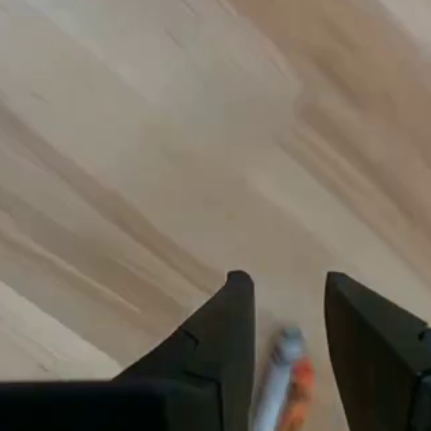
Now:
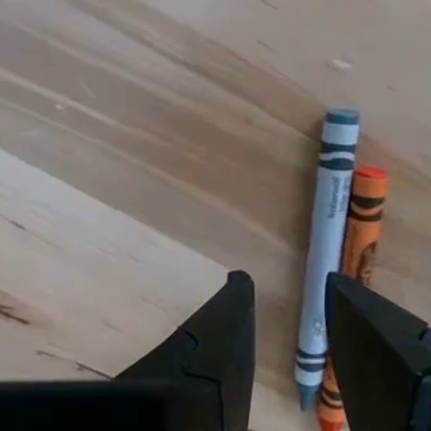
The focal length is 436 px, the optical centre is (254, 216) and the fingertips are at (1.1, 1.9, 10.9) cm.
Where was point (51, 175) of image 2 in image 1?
[65, 326]
